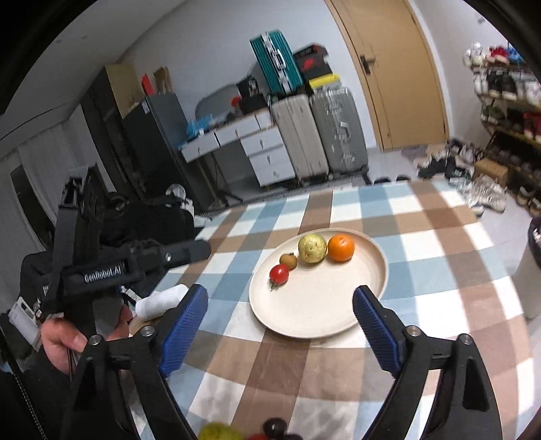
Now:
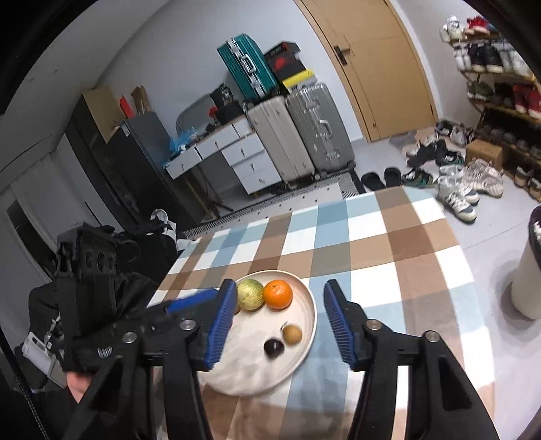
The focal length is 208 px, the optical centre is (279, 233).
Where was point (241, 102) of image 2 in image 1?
[266, 95]
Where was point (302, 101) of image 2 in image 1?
[326, 102]
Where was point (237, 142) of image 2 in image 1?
[258, 133]
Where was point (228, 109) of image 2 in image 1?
[252, 100]
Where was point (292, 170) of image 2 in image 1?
[308, 167]
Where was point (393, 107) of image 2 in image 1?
[407, 121]
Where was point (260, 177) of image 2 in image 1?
[274, 170]
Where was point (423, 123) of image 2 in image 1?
[435, 139]
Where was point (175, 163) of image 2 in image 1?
[191, 146]
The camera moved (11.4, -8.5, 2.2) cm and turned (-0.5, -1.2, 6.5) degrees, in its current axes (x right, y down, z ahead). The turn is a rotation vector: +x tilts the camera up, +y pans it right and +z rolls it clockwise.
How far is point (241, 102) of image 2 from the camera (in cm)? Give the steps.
In image 1: (266, 95)
Lens distortion: too large to triangulate
Depth ≈ 163.9 cm
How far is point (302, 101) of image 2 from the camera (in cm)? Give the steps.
In image 1: (326, 102)
Lens distortion: too large to triangulate
Depth ≈ 139.2 cm
